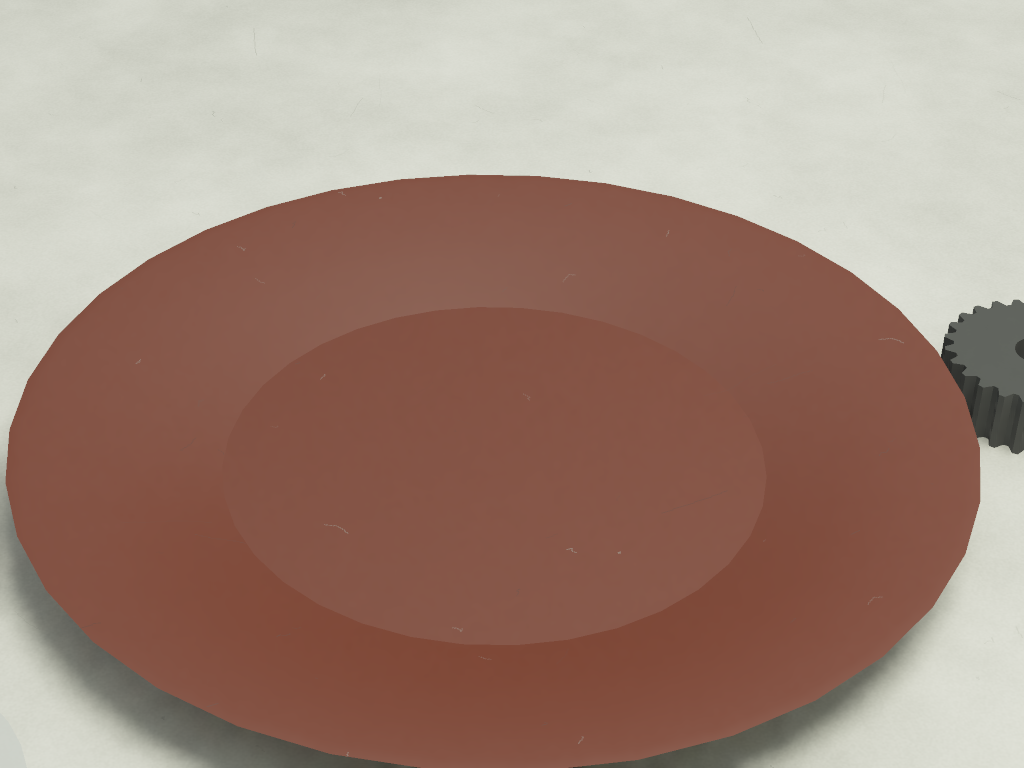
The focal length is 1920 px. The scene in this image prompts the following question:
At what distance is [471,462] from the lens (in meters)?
0.487

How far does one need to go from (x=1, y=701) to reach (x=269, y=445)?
0.101 m

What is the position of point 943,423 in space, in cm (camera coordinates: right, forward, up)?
(10.8, 48.2, -1.0)

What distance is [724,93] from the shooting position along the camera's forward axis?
2.171 feet

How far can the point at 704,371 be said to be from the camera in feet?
1.708

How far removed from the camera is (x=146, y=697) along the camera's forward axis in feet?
1.391

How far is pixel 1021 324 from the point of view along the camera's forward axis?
1.702ft

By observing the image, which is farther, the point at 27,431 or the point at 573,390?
the point at 573,390

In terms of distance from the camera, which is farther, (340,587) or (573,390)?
(573,390)

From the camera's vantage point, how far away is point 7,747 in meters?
0.406

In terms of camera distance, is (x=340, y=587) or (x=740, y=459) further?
(x=740, y=459)

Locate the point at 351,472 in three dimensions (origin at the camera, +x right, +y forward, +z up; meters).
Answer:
(-0.040, 0.483, -0.022)

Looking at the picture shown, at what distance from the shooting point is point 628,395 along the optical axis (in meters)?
0.511

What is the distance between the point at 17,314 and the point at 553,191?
0.160 metres

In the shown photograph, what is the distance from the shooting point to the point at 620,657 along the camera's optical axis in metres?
0.424

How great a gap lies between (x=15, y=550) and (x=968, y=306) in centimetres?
27.6

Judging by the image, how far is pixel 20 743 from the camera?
16.24 inches

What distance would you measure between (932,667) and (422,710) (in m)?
0.119

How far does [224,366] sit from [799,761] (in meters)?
0.192

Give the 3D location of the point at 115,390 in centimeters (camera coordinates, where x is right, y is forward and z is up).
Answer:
(-10.2, 49.4, -0.2)

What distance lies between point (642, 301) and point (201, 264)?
0.408 ft
